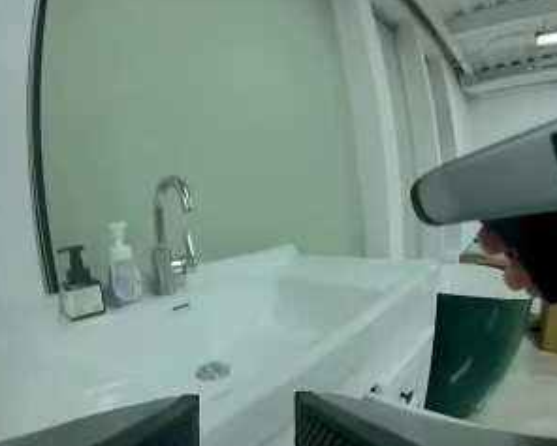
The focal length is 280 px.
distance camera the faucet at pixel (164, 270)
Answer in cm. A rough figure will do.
roughly 59 centimetres
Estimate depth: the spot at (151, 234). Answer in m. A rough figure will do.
roughly 0.79 metres
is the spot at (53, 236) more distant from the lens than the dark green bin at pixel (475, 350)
no
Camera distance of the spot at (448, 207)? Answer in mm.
roughly 117 millimetres
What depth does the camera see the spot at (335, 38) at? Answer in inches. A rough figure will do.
roughly 64 inches
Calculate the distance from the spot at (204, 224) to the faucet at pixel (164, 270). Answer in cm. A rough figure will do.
roughly 34 centimetres
